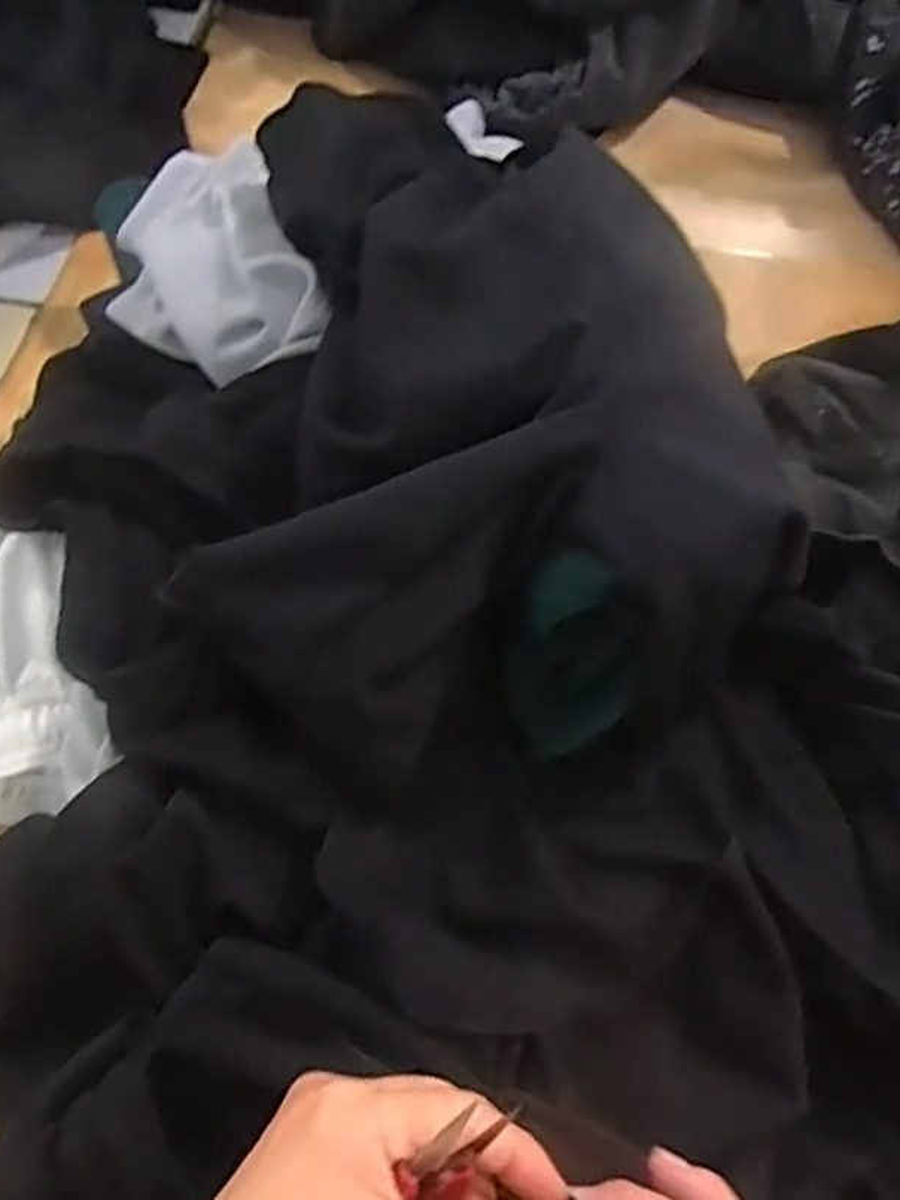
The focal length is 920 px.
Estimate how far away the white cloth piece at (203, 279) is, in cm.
49.9
